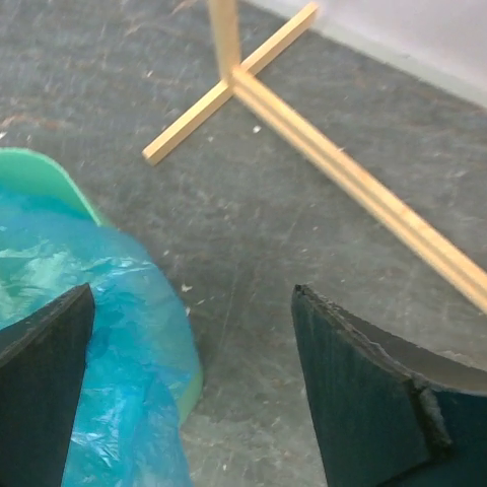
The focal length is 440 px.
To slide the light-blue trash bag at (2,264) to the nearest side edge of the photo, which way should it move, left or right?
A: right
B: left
B
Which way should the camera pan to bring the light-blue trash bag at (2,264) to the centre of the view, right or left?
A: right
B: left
B
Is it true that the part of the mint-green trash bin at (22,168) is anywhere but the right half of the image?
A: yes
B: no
A
